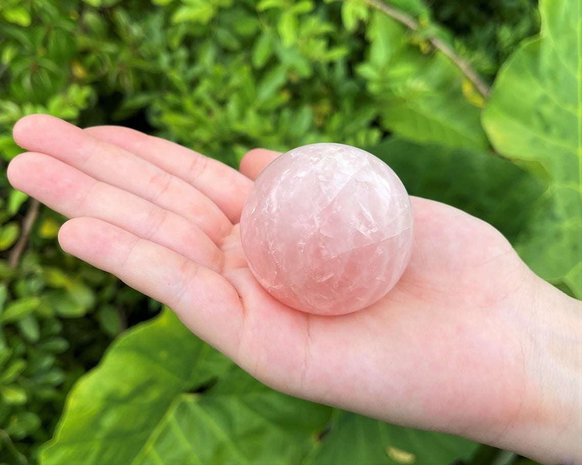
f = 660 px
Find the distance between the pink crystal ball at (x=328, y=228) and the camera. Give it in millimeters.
212 mm.

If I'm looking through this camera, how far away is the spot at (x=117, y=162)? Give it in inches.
9.7 in.

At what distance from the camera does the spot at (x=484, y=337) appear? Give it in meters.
0.229 m.

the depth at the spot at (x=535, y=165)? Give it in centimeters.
29.3 cm.

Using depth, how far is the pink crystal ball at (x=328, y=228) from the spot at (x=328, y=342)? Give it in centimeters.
3.9 cm.

